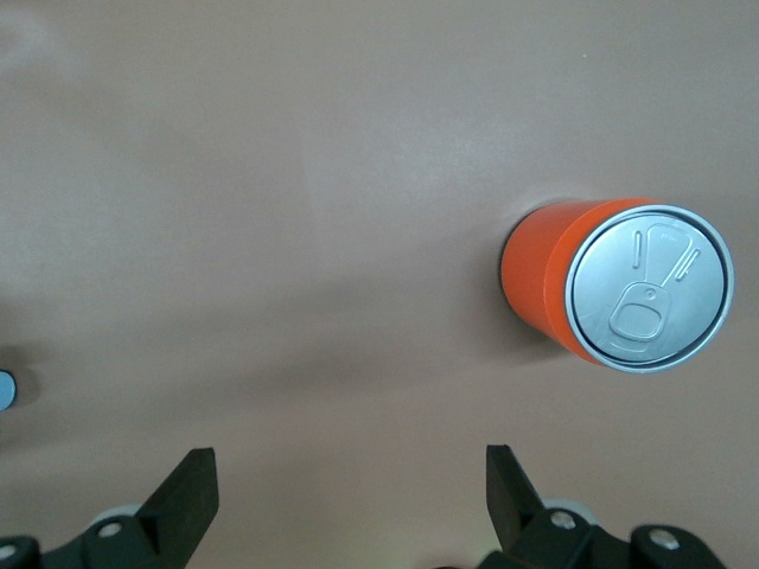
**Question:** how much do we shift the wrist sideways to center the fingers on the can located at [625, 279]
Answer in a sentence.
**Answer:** Lining my fingers up with the can located at [625, 279] takes a sideways move of 246 mm right.

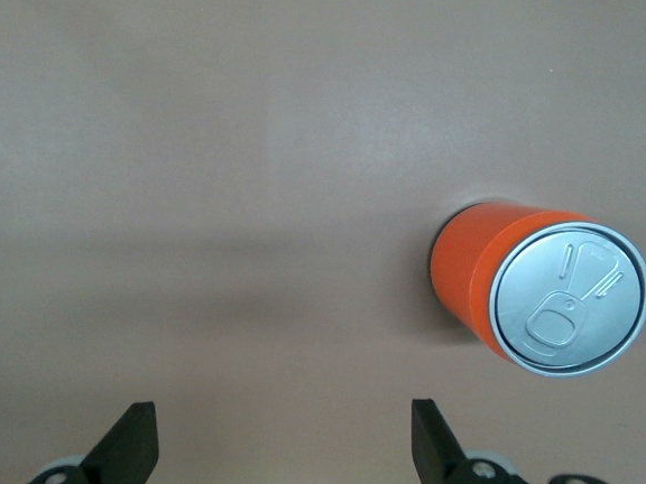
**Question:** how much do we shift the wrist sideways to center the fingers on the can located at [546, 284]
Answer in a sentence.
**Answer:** Lining my fingers up with the can located at [546, 284] takes a sideways move of 249 mm right.

